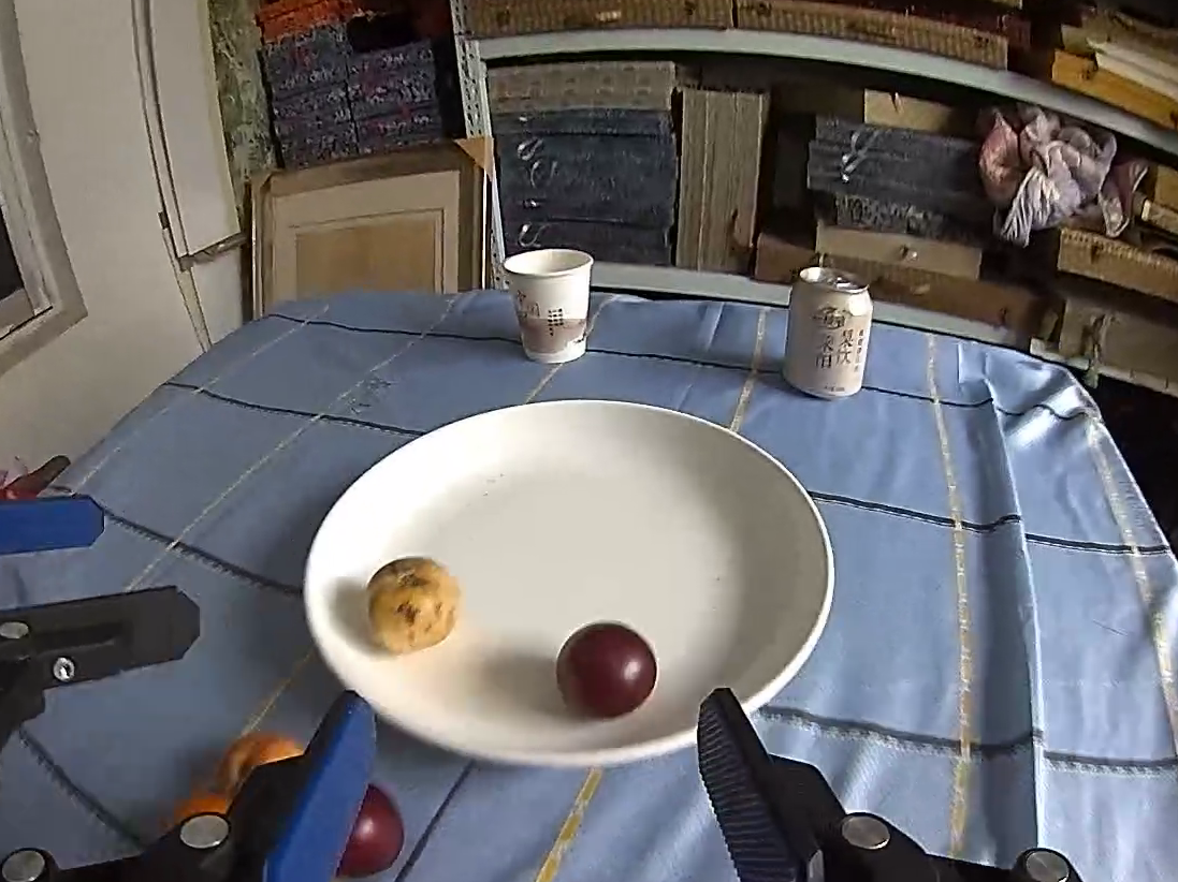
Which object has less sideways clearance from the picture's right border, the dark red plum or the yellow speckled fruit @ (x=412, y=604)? the dark red plum
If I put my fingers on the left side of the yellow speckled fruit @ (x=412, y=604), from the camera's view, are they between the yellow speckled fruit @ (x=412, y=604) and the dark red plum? no
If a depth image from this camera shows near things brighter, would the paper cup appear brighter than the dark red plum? no
